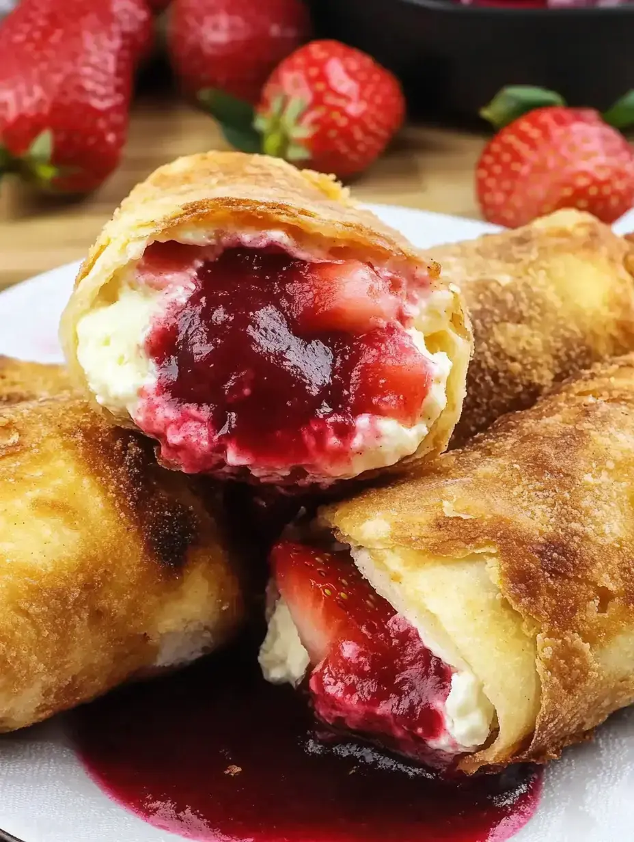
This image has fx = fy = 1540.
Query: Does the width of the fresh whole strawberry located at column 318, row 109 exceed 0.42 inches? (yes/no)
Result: yes
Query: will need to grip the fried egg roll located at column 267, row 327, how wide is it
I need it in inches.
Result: 1.8 inches
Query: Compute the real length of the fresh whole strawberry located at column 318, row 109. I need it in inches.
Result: 1.4 inches
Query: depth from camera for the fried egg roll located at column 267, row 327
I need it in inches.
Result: 6.9 inches
